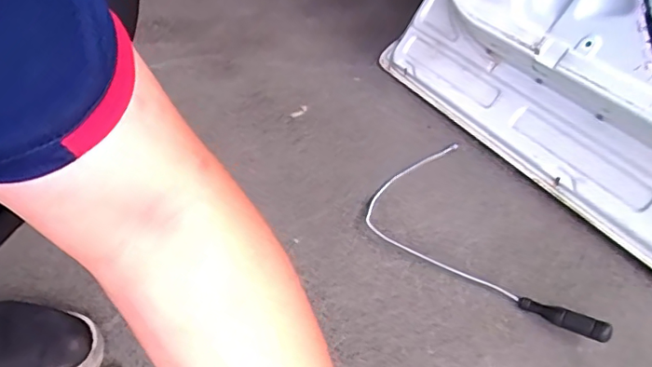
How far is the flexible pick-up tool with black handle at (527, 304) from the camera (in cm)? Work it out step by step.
Endpoints: (439, 150), (604, 343)
Physical size ≈ 36.2 cm
Size in pixels = √((604 - 439)² + (343 - 150)²) = 254 px
Focal length ≈ 520 px
Depth = focal length · physical size / size in pixels = 520 · 36.2 / 254 = 74.1 cm
